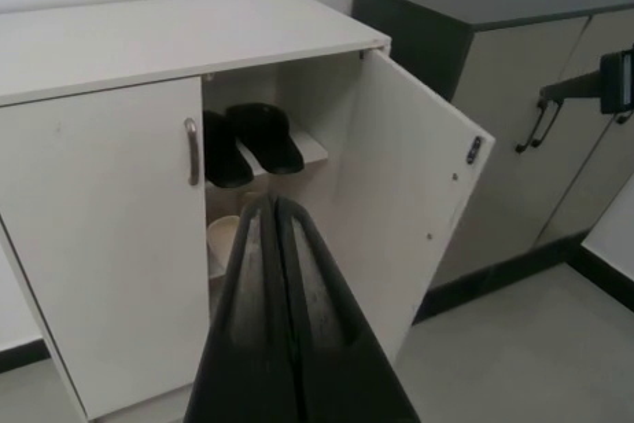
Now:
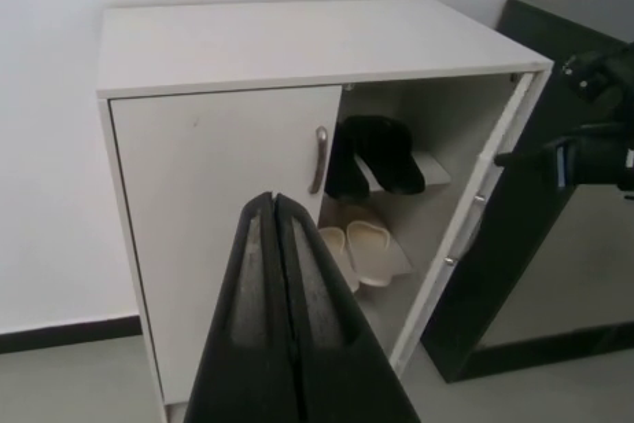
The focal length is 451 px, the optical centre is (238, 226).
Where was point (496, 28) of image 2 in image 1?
[347, 11]
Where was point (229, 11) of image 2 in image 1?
[89, 13]
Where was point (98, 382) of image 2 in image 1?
[18, 412]
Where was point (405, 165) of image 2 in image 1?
[285, 146]
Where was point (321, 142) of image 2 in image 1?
[191, 133]
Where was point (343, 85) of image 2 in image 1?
[202, 76]
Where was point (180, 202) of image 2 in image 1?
[59, 211]
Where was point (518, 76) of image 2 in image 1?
[365, 53]
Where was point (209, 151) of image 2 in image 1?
[78, 156]
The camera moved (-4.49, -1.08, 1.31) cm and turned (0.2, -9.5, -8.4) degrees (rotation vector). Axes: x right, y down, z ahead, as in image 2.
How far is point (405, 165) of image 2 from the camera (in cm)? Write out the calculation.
Match in image 1: (285, 146)
Lens distortion: small
Without the rotation = (285, 146) rotated by (-0.2, 9.5, 8.4) degrees = (374, 159)
Disparity in x = 374 − 405 = -31 px
Pixels from centre = 374 − 238 = 136 px
Depth = (focal length × move right − pixels from centre × move ahead) ÷ disparity = (451 × (-4.49) − 136 × 1.31) ÷ (-31) = (-2024.99 − 178.16) ÷ (-31) = -2203.15 ÷ (-31) = 71.1 cm
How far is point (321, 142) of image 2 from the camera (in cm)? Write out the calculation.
Match in image 1: (191, 133)
Lens distortion: small
Without the rotation = (191, 133) rotated by (-0.2, 9.5, 8.4) degrees = (280, 134)
Disparity in x = 280 − 321 = -41 px
Pixels from centre = 280 − 238 = 42 px
Depth = (focal length × move right − pixels from centre × move ahead) ÷ disparity = (451 × (-4.49) − 42 × 1.31) ÷ (-41) = (-2024.99 − 55.02) ÷ (-41) = -2080.01 ÷ (-41) = 50.7 cm
